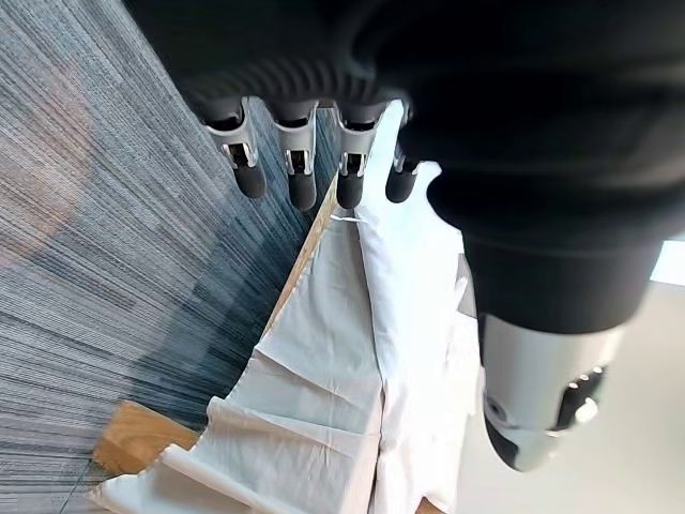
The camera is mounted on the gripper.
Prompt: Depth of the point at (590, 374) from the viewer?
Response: Roughly 73 millimetres.

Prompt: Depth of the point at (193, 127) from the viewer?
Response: Roughly 704 millimetres.

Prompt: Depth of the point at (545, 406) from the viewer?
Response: Roughly 81 millimetres.

